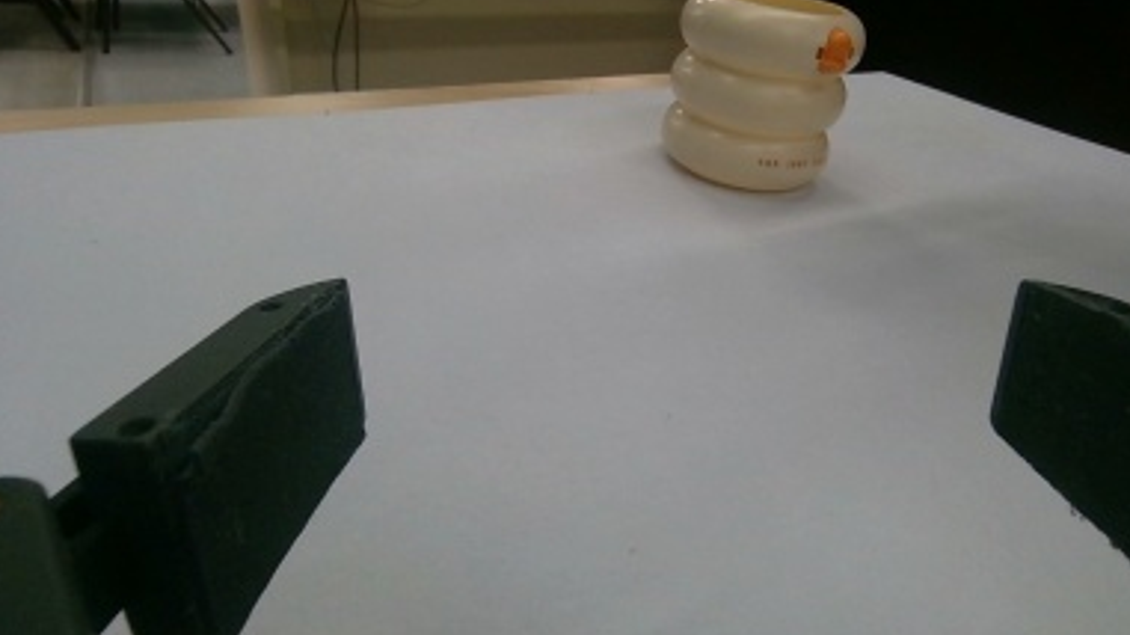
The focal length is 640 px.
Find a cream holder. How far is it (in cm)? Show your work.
Position in the image: (748, 105)
Endpoints: (675, 85), (842, 114)
Size in pixels = √((842 − 675)² + (114 − 85)²) = 169 px
Real size ≈ 9.5 cm
Distance = focal length × real size ÷ size in pixels = 640 × 9.5 ÷ 169 = 36.0 cm
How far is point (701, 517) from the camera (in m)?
0.177
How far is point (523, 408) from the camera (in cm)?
20.4
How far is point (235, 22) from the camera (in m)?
3.100
